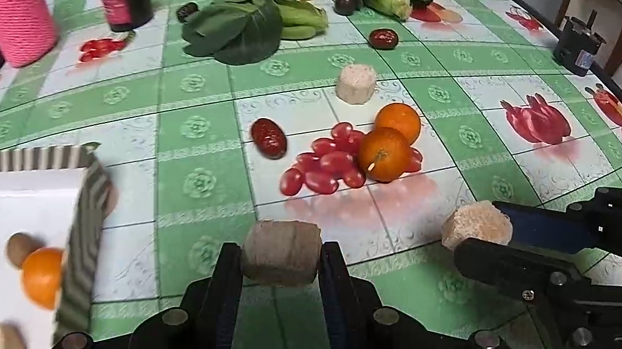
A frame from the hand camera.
Q1. To line the small brown round fruit at (21, 244) up vertically with the beige chunk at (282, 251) in the picture, must the small brown round fruit at (21, 244) slide to the right?
A1. yes

Q2. Suppose a tracker confused the two and placed the small brown round fruit at (21, 244) at the beige chunk's location. In the image, is its error toward the left or right?
A2. right

